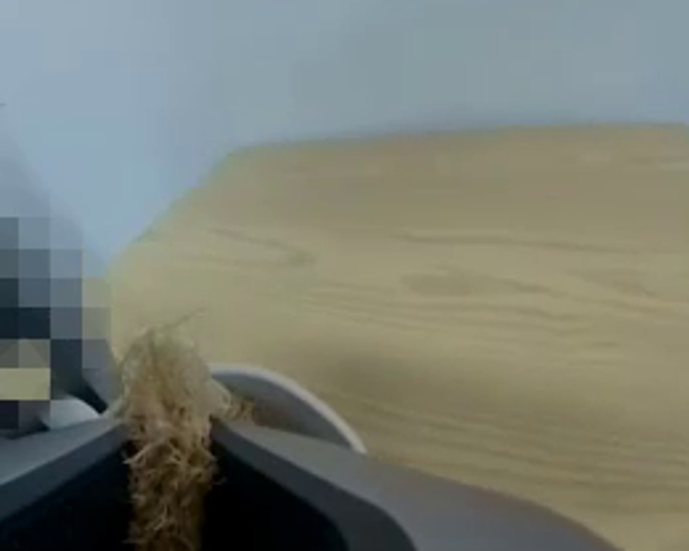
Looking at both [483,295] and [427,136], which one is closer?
[483,295]

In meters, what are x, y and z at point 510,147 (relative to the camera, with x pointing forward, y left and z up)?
(0.430, -0.179, 0.127)

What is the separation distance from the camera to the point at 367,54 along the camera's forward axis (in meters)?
0.458

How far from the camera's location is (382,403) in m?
0.239

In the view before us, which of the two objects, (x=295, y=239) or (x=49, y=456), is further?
(x=295, y=239)

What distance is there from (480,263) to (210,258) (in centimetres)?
24.1

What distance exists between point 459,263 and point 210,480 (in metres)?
0.260

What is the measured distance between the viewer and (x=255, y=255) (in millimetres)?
374

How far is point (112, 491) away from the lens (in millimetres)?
75

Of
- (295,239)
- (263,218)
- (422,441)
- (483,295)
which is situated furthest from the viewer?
(263,218)

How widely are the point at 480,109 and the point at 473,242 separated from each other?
225 millimetres

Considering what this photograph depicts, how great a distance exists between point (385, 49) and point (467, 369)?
0.373 metres

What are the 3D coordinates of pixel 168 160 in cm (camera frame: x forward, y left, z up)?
(68.7, 32.4, 22.1)

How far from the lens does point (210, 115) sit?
0.583m

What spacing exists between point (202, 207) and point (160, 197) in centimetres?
37.2

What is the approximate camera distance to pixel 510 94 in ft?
1.474

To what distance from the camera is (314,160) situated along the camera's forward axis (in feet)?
1.671

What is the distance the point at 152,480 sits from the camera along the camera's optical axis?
0.275 feet

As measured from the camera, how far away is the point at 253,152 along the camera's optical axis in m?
0.584

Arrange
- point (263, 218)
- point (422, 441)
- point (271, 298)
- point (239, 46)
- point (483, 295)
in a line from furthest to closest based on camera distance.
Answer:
point (239, 46), point (263, 218), point (271, 298), point (483, 295), point (422, 441)

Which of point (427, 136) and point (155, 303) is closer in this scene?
point (155, 303)

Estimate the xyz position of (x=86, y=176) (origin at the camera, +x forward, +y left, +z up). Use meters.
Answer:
(0.812, 0.617, 0.242)

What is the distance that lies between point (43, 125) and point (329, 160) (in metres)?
0.759
